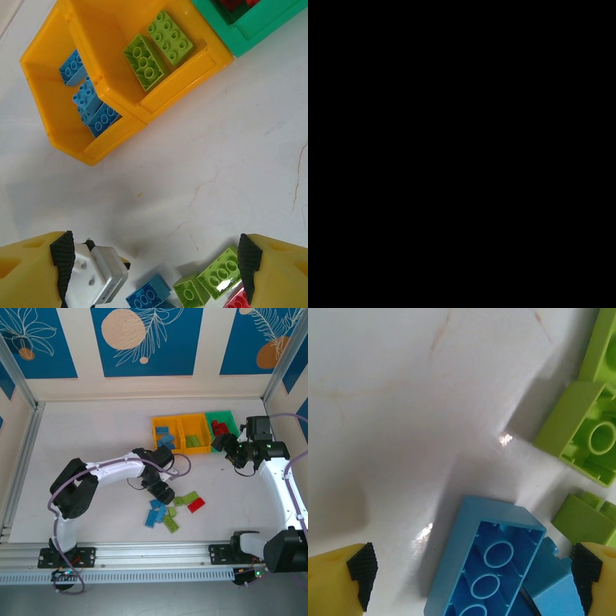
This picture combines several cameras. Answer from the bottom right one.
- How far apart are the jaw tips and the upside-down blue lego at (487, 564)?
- 12 millimeters.
